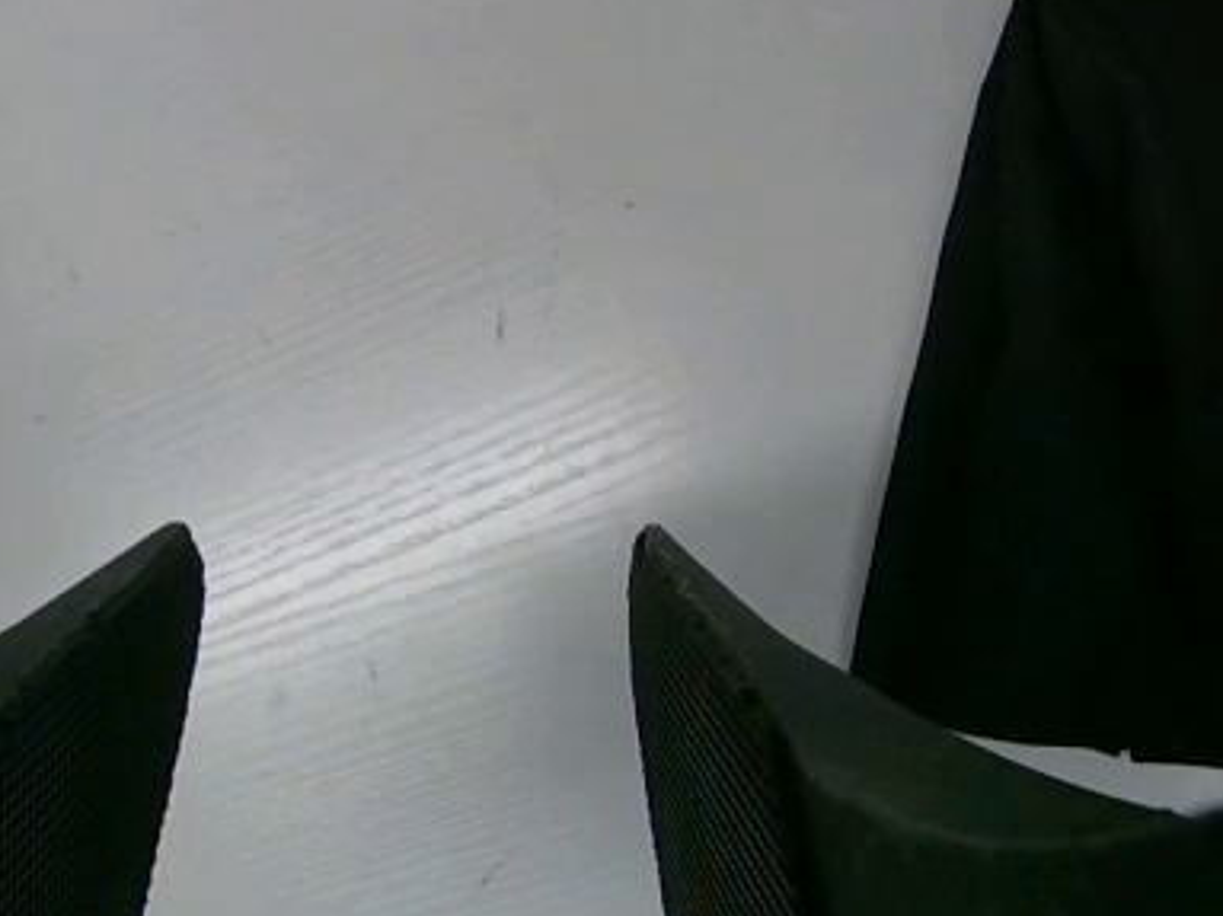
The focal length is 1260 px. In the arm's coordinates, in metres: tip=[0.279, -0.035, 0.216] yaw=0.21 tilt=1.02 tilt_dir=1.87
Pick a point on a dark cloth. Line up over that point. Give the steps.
Dark cloth: pixel (1176, 534)
Spot straight below the gripper: (540, 556)
Offset right in the picture ≈ 0.164 m
Offset up in the picture ≈ 0.007 m
Picture right, in the arm's axes = (cos(yaw), sin(yaw)) = (cos(0.21), sin(0.21)) = (0.978, 0.208)
Picture up, in the arm's axes = (-sin(yaw), cos(yaw)) = (-0.208, 0.978)
Move = offset right * picture right + offset up * picture up = 0.164 * (0.978, 0.208) + 0.007 * (-0.208, 0.978) = (0.159, 0.041) m
Target = tip + move = (0.279, -0.035) + (0.159, 0.041) = (0.438, 0.006) m
Distance to move = sqrt(0.159^2 + 0.041^2) = 0.164 m
Lined up before the move (within 0.02 m)? 0.164 >= 0.02, so no
